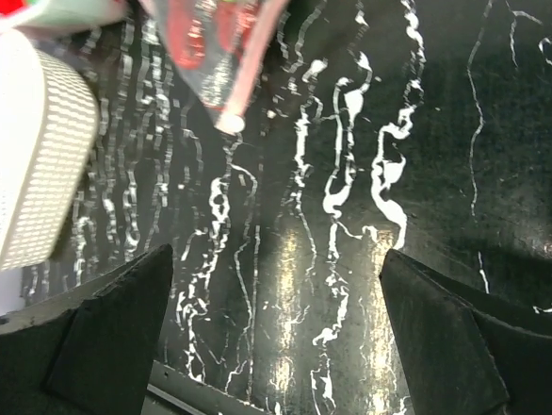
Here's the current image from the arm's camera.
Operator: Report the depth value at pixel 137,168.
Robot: roughly 0.457 meters
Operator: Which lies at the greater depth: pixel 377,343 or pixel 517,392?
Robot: pixel 377,343
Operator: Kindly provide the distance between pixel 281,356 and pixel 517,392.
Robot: roughly 0.259 meters
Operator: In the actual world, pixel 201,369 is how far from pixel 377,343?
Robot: roughly 0.194 meters
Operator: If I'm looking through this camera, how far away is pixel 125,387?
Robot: roughly 0.106 meters
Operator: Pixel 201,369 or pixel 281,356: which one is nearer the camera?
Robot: pixel 281,356
